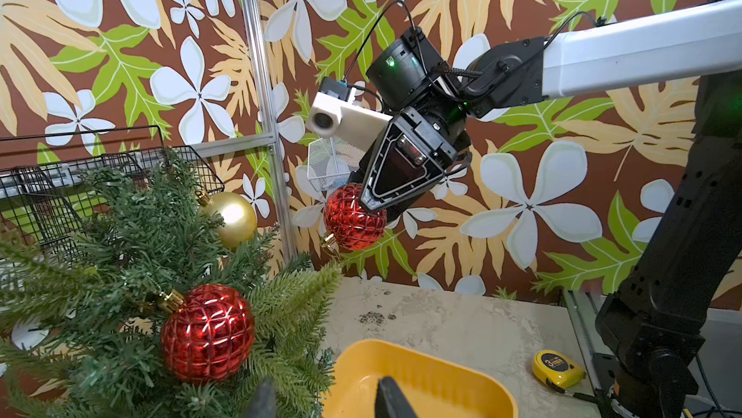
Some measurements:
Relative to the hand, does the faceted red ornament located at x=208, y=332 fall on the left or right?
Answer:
Left.
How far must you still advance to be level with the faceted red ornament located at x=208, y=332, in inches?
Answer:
2.5 in.
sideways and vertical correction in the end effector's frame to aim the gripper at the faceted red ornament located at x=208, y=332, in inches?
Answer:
Left 2.6 in; down 1.6 in.
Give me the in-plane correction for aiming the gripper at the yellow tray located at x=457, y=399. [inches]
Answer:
Right 7.6 in; down 13.1 in.
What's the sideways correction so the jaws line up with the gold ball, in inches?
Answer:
Left 3.5 in.
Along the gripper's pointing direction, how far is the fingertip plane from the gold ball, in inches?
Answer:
7.7 in.
